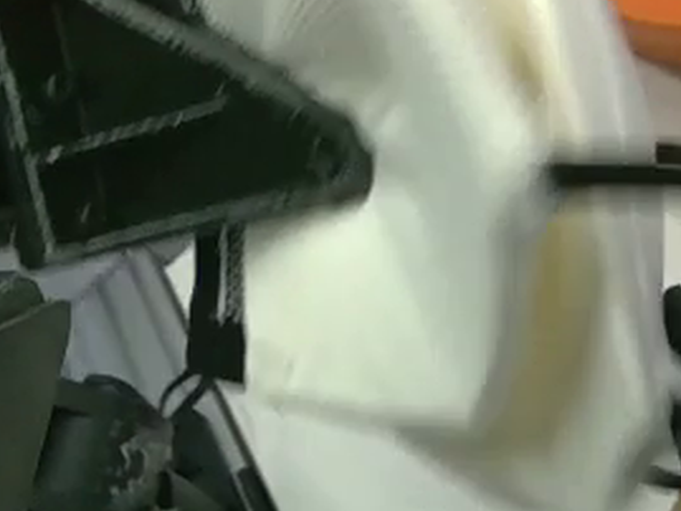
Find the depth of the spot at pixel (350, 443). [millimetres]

Approximately 625 mm.

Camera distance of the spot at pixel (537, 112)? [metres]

Approximately 0.123 m.

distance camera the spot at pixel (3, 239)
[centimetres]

Approximately 24.7 cm.

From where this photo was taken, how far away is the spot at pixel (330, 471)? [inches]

Approximately 24.5 in.

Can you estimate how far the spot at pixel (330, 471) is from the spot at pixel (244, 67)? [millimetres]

Approximately 435 mm.

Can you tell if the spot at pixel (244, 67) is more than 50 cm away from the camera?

No.

